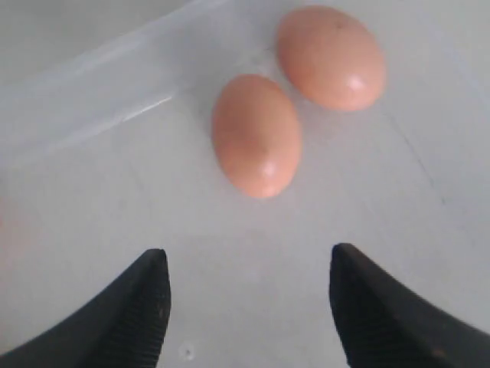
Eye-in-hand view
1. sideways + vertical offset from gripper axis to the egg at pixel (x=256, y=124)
0.2 inches to the right and 1.3 inches up
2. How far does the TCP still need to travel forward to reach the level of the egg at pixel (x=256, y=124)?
2.6 inches
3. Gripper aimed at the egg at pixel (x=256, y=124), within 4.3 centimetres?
yes
